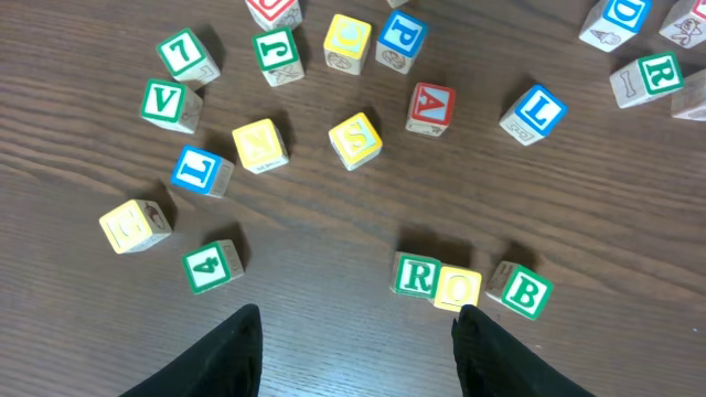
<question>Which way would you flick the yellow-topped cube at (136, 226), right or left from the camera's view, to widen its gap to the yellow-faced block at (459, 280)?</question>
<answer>left</answer>
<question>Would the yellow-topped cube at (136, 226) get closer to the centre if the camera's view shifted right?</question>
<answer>no</answer>
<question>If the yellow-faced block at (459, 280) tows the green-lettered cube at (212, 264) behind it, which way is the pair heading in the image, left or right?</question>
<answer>right</answer>
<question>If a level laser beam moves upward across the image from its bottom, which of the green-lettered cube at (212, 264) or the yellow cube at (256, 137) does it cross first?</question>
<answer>the green-lettered cube</answer>
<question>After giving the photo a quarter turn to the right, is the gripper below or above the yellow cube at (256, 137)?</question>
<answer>below</answer>
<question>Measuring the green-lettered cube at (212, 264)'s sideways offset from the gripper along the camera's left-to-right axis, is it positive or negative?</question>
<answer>negative</answer>
